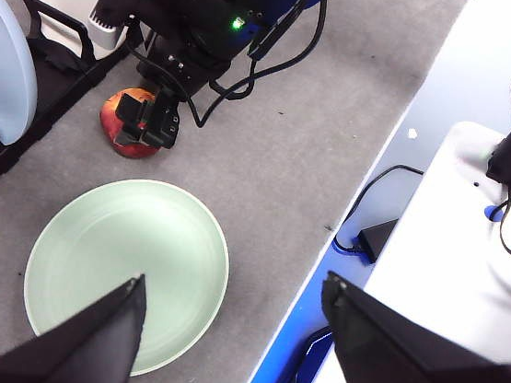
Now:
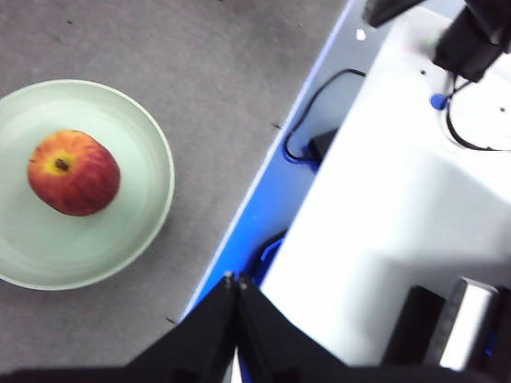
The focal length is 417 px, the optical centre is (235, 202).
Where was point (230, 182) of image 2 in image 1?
[282, 281]
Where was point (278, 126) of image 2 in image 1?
[330, 228]
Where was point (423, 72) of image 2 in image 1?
[476, 184]
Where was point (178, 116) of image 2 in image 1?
[235, 214]
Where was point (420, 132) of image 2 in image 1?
[476, 242]
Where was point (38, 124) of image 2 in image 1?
[111, 216]
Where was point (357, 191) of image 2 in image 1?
[411, 298]
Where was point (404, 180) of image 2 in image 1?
[461, 291]
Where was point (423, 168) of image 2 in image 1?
[481, 280]
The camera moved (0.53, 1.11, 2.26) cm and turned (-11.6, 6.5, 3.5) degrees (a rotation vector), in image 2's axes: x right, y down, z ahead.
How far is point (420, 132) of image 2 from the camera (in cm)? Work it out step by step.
Same point in image 1: (476, 242)
Lens distortion: small
With the camera's turn undone = (476, 242) rotated by (11.6, -6.5, -3.5) degrees = (417, 145)
Disparity in y = 145 - 132 = 13 px
Pixels from centre = 145 - 202 = -57 px
Depth = (focal length · move down - pixels from centre · move ahead) / disparity = (417 · 1.11 - (-57) · 2.26) / 13 = (462.87 - (-128.82)) / 13 = 591.69 / 13 = 45.5 cm
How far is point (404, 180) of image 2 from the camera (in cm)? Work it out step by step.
Same point in image 1: (461, 291)
Lens distortion: small
With the camera's turn undone = (461, 291) rotated by (11.6, -6.5, -3.5) degrees = (402, 191)
Disparity in y = 191 - 180 = 11 px
Pixels from centre = 191 - 202 = -11 px
Depth = (focal length · move down - pixels from centre · move ahead) / disparity = (417 · 1.11 - (-11) · 2.26) / 11 = (462.87 - (-24.86)) / 11 = 487.73 / 11 = 44.3 cm
